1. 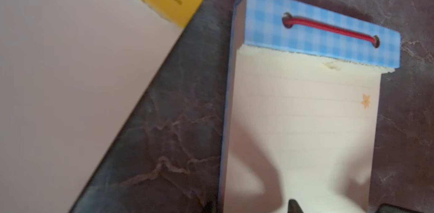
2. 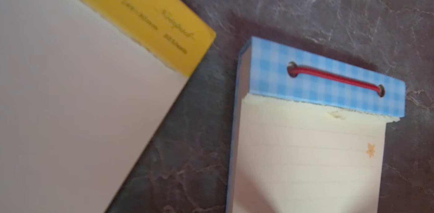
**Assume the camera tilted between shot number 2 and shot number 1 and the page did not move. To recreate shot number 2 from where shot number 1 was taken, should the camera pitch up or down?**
up

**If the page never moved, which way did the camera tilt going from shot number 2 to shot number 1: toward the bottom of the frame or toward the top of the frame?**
toward the bottom of the frame

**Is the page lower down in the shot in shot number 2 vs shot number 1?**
yes

